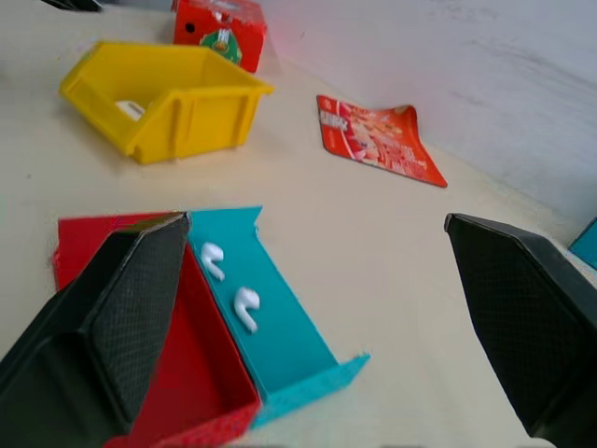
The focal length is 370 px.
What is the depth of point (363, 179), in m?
0.503
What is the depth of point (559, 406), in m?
0.061
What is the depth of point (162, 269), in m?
0.082
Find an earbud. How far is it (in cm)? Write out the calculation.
Pixel: (245, 299)
Edges: (247, 287), (247, 328)
Span in the image = 328 − 287 = 41 px
Physical span ≈ 2.8 cm
Distance = focal length × physical span / span in the image = 370 × 2.8 / 41 = 25.3 cm
